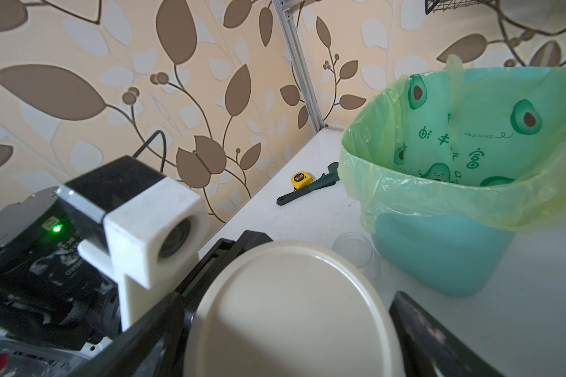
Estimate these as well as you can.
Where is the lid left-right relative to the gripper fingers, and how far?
0.4 cm to the right
